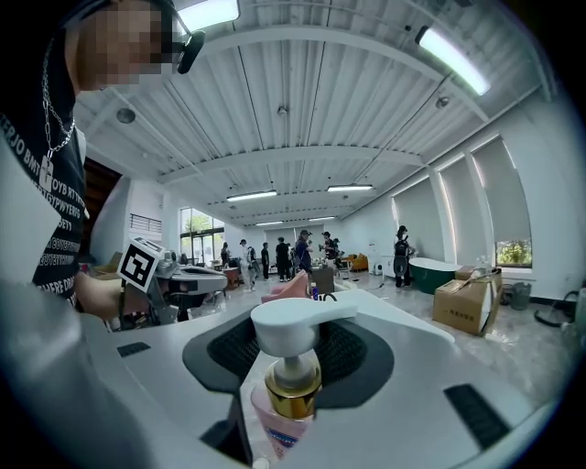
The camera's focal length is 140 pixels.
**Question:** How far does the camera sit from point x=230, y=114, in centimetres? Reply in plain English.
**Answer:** From where the picture was taken, point x=230, y=114 is about 129 cm away.

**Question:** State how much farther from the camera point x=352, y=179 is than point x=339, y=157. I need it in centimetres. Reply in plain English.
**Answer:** Subtracting the depth of point x=339, y=157 from that of point x=352, y=179 gives 127 cm.

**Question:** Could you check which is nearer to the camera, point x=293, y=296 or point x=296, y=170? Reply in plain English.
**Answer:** Of the two, point x=293, y=296 and point x=296, y=170, the one nearest the camera is point x=293, y=296.

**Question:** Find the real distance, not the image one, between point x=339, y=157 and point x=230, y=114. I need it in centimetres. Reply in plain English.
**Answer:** The real-world distance between point x=339, y=157 and point x=230, y=114 is approximately 179 cm.

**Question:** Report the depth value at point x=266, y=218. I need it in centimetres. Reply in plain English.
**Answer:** The picture puts point x=266, y=218 at a depth of 517 cm.

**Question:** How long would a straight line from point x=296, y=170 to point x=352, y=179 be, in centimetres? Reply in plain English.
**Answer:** The distance separating point x=296, y=170 and point x=352, y=179 is roughly 165 cm.

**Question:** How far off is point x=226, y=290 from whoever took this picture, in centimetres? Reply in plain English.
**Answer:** In this image, the depth of point x=226, y=290 is roughly 438 cm.

